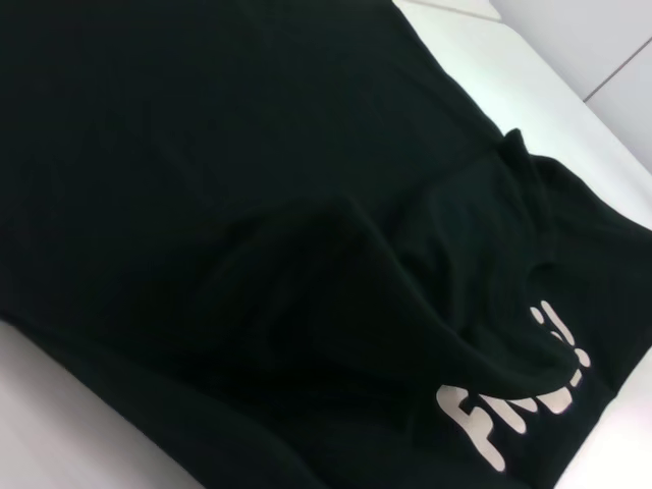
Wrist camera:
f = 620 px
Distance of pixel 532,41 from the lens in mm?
About 927 millimetres

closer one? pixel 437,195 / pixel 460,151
Pixel 437,195

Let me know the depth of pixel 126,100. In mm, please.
About 316 millimetres

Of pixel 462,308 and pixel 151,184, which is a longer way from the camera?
Pixel 462,308

